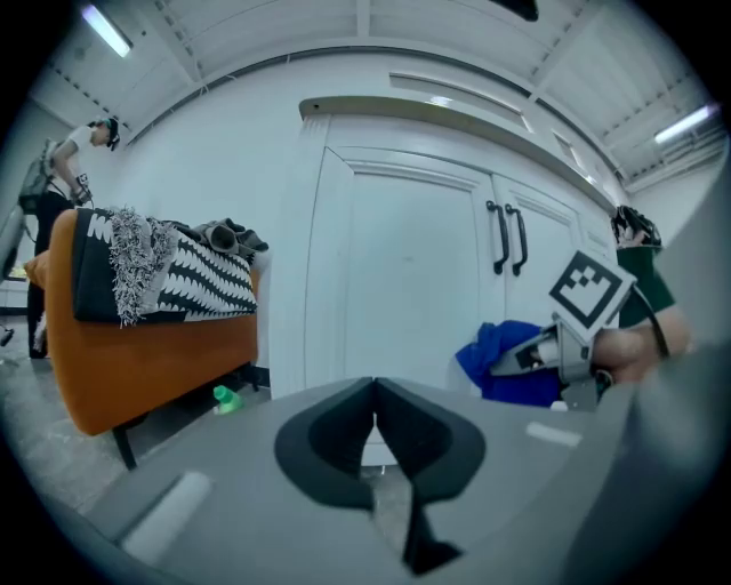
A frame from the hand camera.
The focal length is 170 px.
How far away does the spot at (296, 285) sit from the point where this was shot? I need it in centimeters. about 20.9 centimeters
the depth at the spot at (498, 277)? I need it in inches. about 8.8 inches
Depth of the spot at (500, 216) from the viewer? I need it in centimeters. about 21.3 centimeters
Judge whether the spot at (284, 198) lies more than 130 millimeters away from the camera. yes
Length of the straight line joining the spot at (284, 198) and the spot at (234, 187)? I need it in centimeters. about 89.5 centimeters
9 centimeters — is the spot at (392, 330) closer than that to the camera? no
